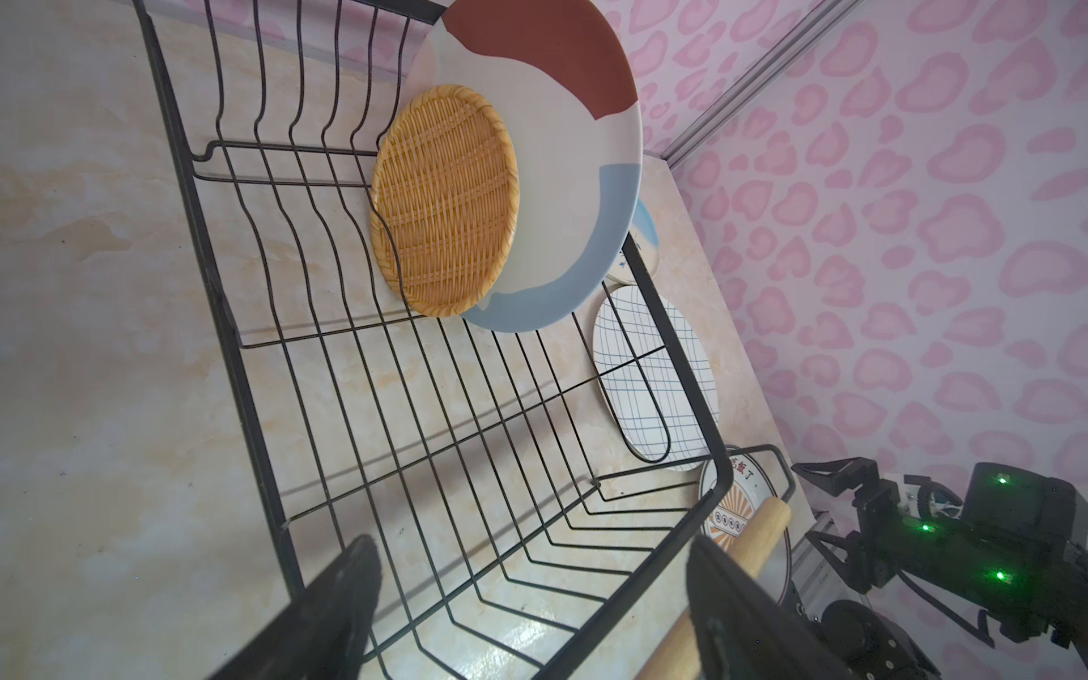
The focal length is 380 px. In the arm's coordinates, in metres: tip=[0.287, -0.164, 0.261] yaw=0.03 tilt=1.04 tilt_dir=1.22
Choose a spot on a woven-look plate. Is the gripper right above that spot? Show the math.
Woven-look plate: at (448, 200)
Going straight down, the gripper lands at: (344, 550)
Offset right in the picture ≈ 0.021 m
Offset up in the picture ≈ 0.257 m
Picture right, in the arm's axes = (cos(yaw), sin(yaw)) = (cos(0.03), sin(0.03)) = (1.000, 0.030)
Picture up, in the arm's axes = (-sin(yaw), cos(yaw)) = (-0.030, 1.000)
Move = offset right × picture right + offset up × picture up = 0.021 × (1.000, 0.030) + 0.257 × (-0.030, 1.000) = (0.013, 0.258) m
Target = tip + move = (0.287, -0.164) + (0.013, 0.258) = (0.300, 0.094) m
Length of the move = √(0.013² + 0.258²) = 0.258 m
Lined up (within 0.02 m)? 0.258 ≥ 0.02, so no
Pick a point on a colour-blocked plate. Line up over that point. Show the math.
Colour-blocked plate: at (577, 153)
Going straight down, the gripper lands at: (344, 550)
Offset right in the picture ≈ 0.080 m
Offset up in the picture ≈ 0.244 m
Picture right, in the arm's axes = (cos(yaw), sin(yaw)) = (cos(0.03), sin(0.03)) = (1.000, 0.030)
Picture up, in the arm's axes = (-sin(yaw), cos(yaw)) = (-0.030, 1.000)
Move = offset right × picture right + offset up × picture up = 0.080 × (1.000, 0.030) + 0.244 × (-0.030, 1.000) = (0.073, 0.246) m
Target = tip + move = (0.287, -0.164) + (0.073, 0.246) = (0.360, 0.082) m
Length of the move = √(0.073² + 0.246²) = 0.257 m
Lined up before the move (within 0.02 m)? 0.257 ≥ 0.02, so no
